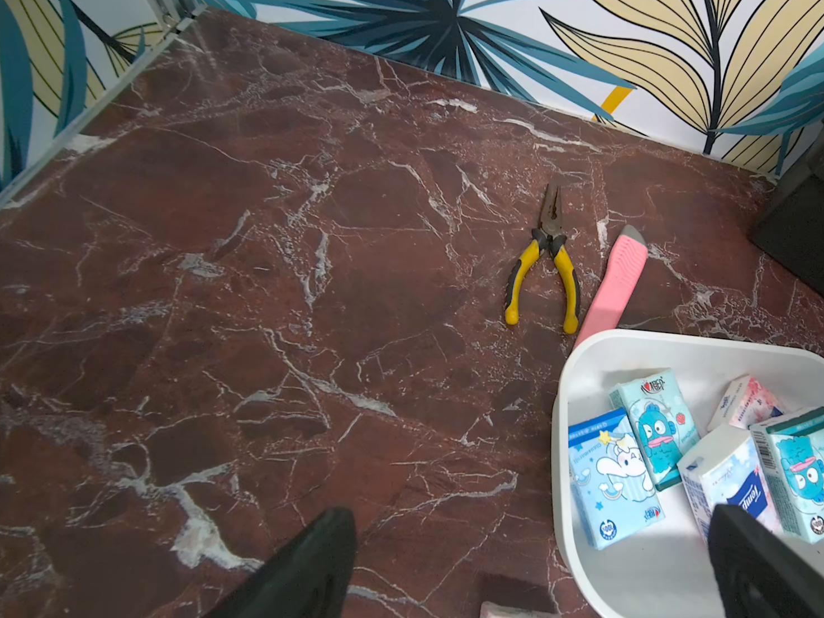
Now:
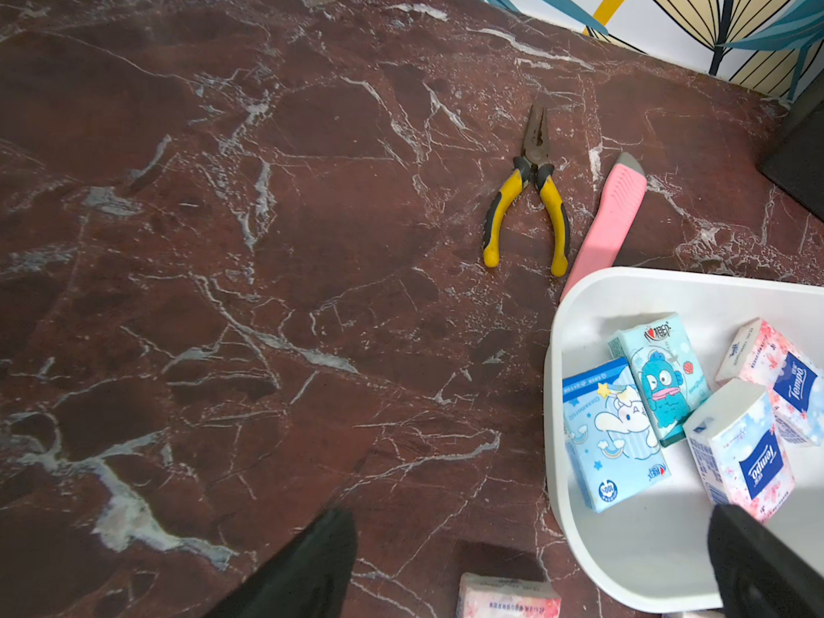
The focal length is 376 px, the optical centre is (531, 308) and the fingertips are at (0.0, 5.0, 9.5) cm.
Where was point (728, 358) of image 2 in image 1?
[719, 410]
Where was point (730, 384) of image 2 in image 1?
[718, 429]
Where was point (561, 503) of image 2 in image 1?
[566, 539]
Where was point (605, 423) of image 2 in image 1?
[606, 467]
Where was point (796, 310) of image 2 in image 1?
[779, 369]
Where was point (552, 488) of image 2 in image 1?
[558, 524]
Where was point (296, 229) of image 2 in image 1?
[348, 290]
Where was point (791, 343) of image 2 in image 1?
[776, 399]
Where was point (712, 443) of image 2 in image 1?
[702, 480]
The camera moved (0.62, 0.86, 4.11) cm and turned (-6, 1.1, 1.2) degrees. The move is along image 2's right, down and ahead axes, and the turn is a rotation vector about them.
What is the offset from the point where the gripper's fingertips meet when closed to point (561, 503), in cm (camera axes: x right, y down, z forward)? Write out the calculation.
In image 1: (566, 539)
Lens distortion: small, but non-square pixels can throw off triangulation
Depth by eye ≈ 17.5 cm
Right of the camera ≈ 1.4 cm
Down from the camera ≈ 8.5 cm
Offset = (right, down, depth) − fingertips = (1.4, 8.5, 17.5) − (0.0, 5.0, 9.5) = (1.4, 3.5, 8.0) cm
If I closed now, would that point be between the fingertips? no
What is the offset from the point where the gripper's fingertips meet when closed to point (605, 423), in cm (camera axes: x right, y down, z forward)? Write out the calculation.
In image 1: (606, 467)
Lens distortion: small
Without the rotation = (606, 467) rotated by (6, -1.1, -1.2) degrees = (599, 420)
Parallax in x = 599 − 605 = -6 px, too small to triangulate
Depth by eye ≈ 22.7 cm
Right of the camera ≈ 4.5 cm
Down from the camera ≈ 6.5 cm
Offset = (right, down, depth) − fingertips = (4.5, 6.5, 22.7) − (0.0, 5.0, 9.5) = (4.5, 1.5, 13.2) cm
If I closed now, would that point be between the fingertips? no
